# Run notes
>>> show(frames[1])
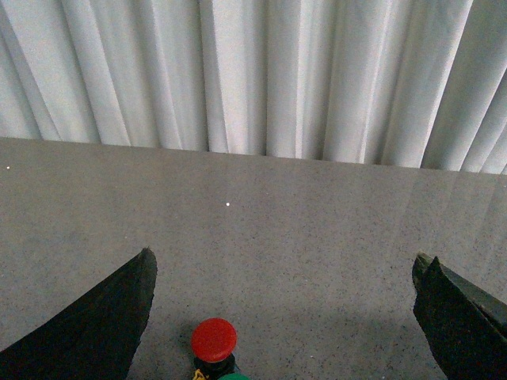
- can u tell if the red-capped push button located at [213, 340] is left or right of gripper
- left
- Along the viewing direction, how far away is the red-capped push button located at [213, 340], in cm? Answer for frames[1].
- 26.2 cm
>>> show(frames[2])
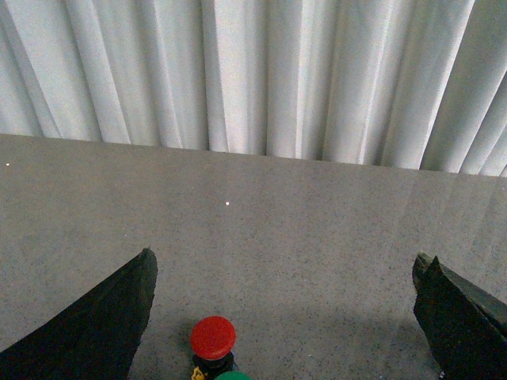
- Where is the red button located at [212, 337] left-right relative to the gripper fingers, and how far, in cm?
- 4.3 cm left
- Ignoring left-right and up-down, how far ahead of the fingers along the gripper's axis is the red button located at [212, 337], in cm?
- 9.2 cm
